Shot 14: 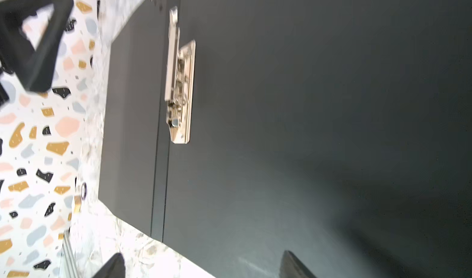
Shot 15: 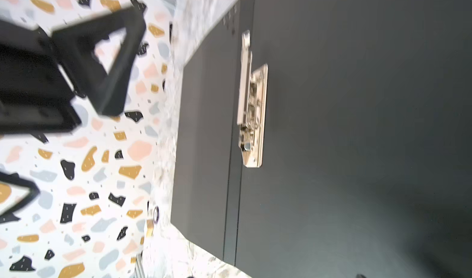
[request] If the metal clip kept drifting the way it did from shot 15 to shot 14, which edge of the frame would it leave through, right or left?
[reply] Left
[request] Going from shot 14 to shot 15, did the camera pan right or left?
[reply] Left
